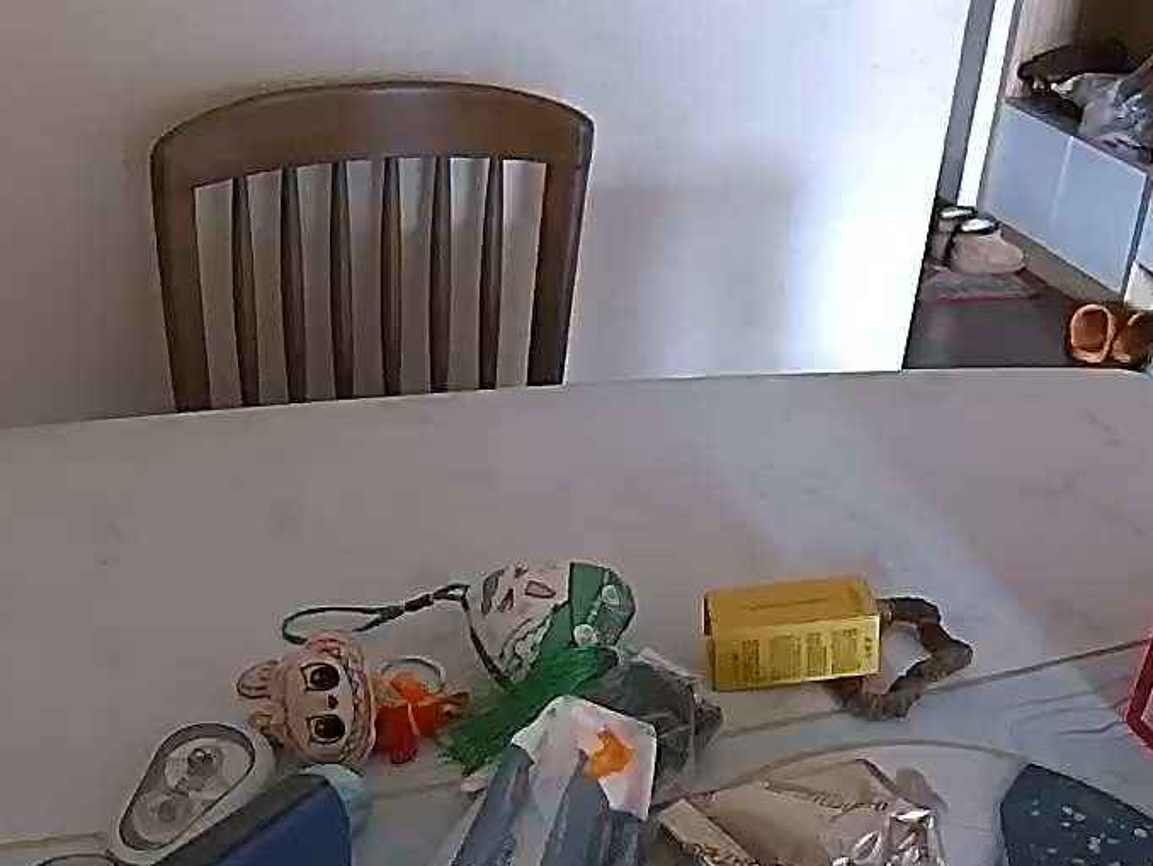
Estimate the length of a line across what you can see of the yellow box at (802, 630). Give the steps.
Real size ≈ 7.3 cm
Opposite edges: (706, 642), (880, 622)
Apparent size = √((880 - 706)² + (642 - 622)²) = 175 px
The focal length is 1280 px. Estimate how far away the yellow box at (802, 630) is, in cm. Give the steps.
Distance from the camera = focal length · real size / apparent size = 1280 · 7.3 / 175 = 53.4 cm
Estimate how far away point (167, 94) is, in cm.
112.5
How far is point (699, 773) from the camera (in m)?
0.488
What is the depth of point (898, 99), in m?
1.530
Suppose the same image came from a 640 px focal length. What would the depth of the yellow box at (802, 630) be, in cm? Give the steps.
Distance from the camera = focal length · real size / apparent size = 640 · 7.3 / 175 = 26.7 cm
